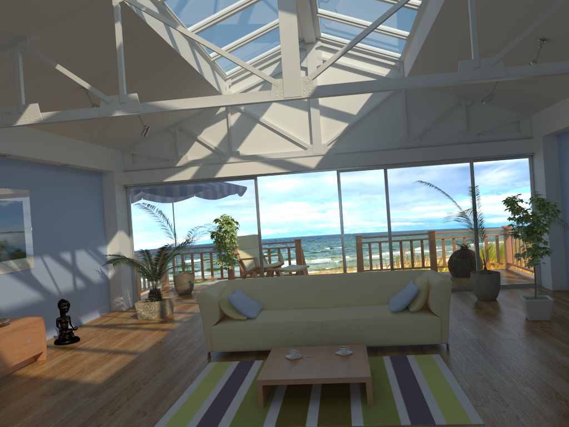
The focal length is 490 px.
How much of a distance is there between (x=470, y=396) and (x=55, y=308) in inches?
201

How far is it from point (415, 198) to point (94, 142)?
4.85 meters

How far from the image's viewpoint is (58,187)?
6.55 metres

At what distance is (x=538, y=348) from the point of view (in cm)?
441

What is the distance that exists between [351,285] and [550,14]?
303 centimetres

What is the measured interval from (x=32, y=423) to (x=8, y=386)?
110cm

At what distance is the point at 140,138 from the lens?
7.88m

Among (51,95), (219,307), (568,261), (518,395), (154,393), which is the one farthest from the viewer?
(568,261)

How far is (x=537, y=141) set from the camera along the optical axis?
23.5ft

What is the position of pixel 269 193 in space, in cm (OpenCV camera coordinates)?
(-44, -59, 1433)

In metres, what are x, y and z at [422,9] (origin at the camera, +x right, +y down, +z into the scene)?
(1.56, -2.31, 5.57)

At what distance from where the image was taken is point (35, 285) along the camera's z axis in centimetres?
593

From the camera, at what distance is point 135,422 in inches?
133

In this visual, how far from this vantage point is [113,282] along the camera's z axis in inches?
306

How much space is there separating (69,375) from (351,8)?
5.28 meters

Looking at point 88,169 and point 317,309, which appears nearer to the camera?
point 317,309

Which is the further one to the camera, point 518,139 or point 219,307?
point 518,139

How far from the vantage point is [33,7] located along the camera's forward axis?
3.75 meters

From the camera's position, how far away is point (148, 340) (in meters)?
5.70

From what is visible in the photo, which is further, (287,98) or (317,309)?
(317,309)

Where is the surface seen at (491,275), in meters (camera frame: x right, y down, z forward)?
(2.74, 0.82, 6.51)

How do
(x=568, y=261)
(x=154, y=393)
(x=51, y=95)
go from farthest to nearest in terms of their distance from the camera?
(x=568, y=261), (x=51, y=95), (x=154, y=393)

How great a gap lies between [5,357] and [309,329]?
2826 millimetres
